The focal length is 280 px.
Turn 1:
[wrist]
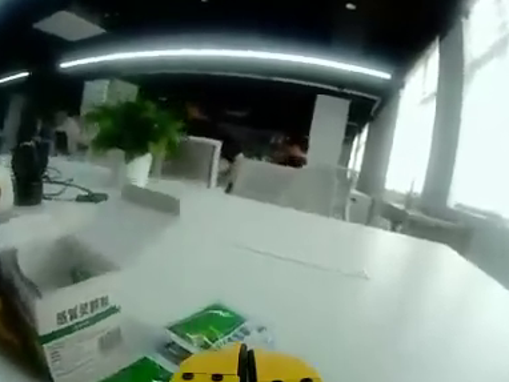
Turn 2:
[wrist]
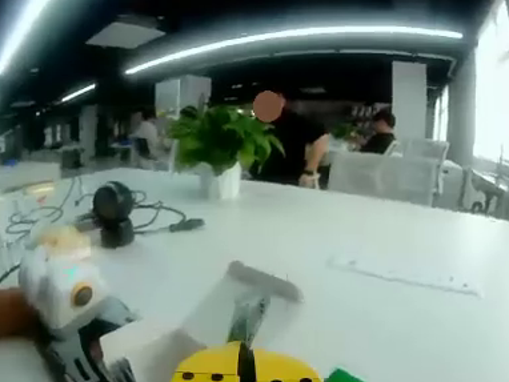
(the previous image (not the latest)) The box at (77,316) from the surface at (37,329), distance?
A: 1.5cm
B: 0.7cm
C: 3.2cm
C: 3.2cm
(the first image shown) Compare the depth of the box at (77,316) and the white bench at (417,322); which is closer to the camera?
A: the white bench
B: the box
B: the box
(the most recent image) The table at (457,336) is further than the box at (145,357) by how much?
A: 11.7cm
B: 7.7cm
B: 7.7cm
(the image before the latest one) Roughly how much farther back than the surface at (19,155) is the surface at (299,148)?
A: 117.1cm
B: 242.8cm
B: 242.8cm
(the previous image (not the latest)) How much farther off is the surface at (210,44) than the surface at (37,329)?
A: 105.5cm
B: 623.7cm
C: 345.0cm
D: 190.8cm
C: 345.0cm
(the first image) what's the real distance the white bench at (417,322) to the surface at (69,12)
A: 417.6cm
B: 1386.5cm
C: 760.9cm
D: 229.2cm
A: 417.6cm
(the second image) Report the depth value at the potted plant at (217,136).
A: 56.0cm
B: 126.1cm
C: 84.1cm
C: 84.1cm
